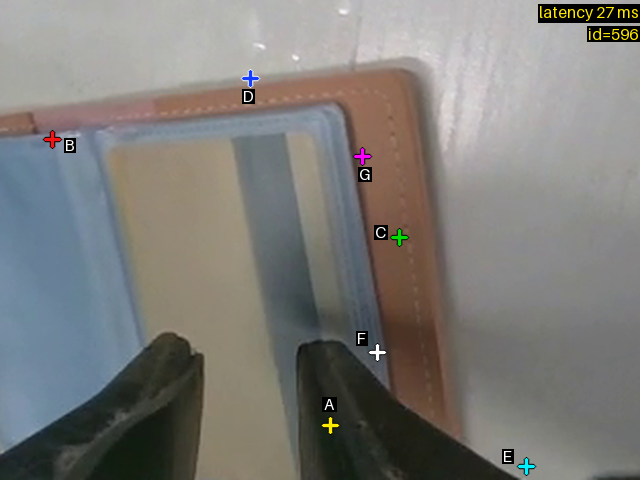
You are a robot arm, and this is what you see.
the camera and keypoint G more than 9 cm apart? yes
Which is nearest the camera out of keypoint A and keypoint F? keypoint A
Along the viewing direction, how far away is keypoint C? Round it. 15 cm
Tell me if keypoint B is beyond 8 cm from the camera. yes
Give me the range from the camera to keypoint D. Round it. 16 cm
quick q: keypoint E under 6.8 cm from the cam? no
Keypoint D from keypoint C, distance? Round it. 4 cm
